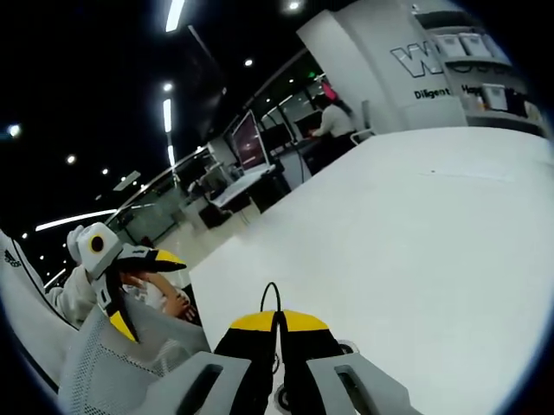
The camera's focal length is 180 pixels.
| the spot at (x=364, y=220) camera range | 32.7 cm. |
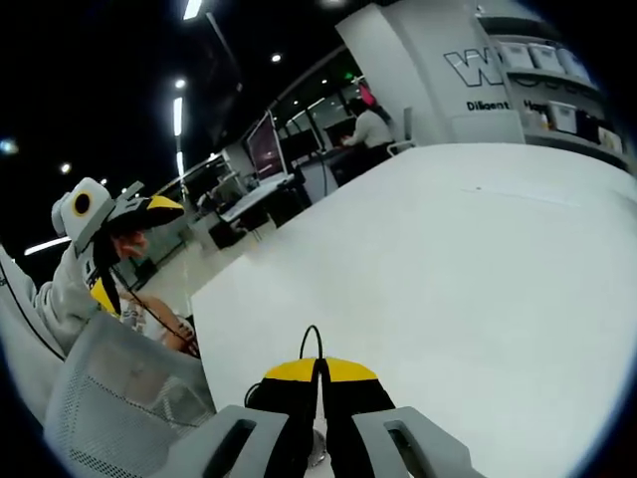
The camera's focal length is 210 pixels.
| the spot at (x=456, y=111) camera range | 150.4 cm. |
